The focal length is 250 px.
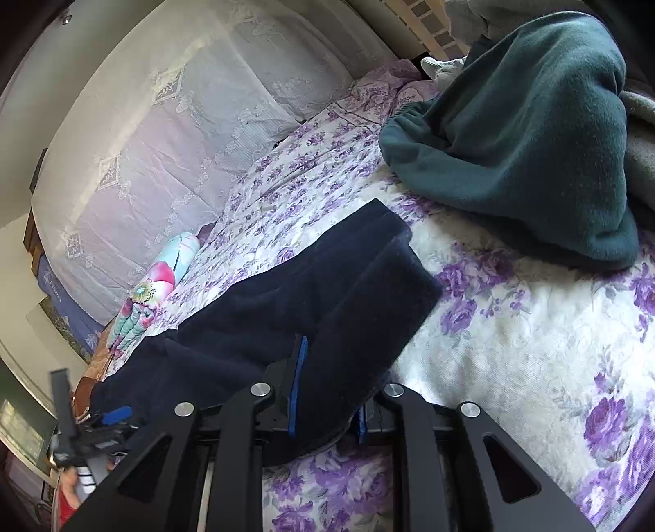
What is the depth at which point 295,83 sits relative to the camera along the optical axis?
2.026 ft

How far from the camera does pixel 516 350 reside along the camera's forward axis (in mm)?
60

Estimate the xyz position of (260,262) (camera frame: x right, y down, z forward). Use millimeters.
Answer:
(-90, -21, 323)

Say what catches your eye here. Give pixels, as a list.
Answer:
- dark green garment (523, 135)
- pants (327, 286)

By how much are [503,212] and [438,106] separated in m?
0.15

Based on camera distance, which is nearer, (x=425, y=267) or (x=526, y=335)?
(x=526, y=335)

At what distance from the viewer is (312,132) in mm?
668

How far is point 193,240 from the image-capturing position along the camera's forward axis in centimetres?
86.4

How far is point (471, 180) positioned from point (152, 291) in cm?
76.5

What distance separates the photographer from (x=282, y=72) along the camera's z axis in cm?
59.2

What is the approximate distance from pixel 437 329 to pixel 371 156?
330 millimetres

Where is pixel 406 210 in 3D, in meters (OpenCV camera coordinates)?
(0.055, -0.049, 0.171)

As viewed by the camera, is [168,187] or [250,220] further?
[168,187]

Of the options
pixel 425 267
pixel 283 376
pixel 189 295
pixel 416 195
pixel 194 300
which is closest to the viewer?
pixel 283 376

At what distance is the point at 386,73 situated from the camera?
0.53 m

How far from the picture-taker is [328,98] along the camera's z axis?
0.66m

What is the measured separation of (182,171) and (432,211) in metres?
0.94

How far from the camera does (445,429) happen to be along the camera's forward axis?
58mm
